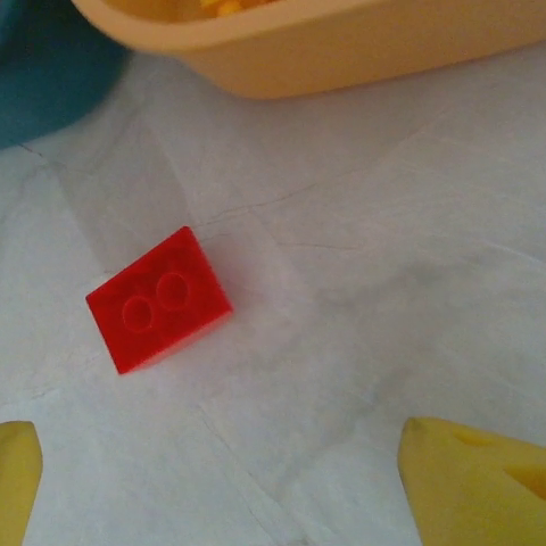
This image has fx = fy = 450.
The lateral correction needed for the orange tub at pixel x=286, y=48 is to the right.
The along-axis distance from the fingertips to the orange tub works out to 2.0 in.
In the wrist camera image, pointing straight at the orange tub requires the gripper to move up.
